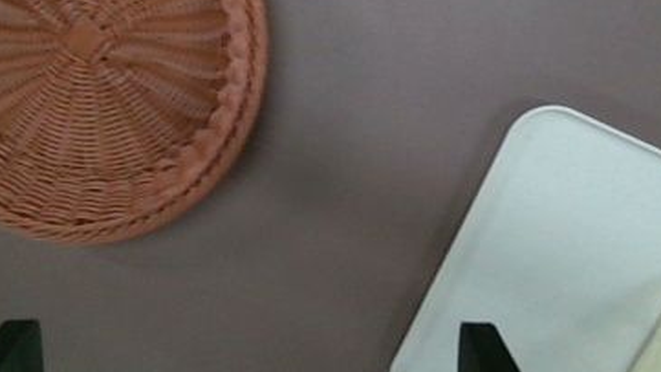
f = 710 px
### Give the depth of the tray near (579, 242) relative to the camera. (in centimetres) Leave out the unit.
52.9

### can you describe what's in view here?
a round orange-brown wicker basket is at the top left and a pale tray with rounded corners is on the right, both on a plain grey-brown surface. two dark gripper fingertips show at the bottom edge, and part of something pale is just visible in the bottom right corner.

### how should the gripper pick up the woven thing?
pinch it gently by its braided rim and lift slowly so the weave doesn't get crushed.

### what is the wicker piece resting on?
the plain grey-brown surface

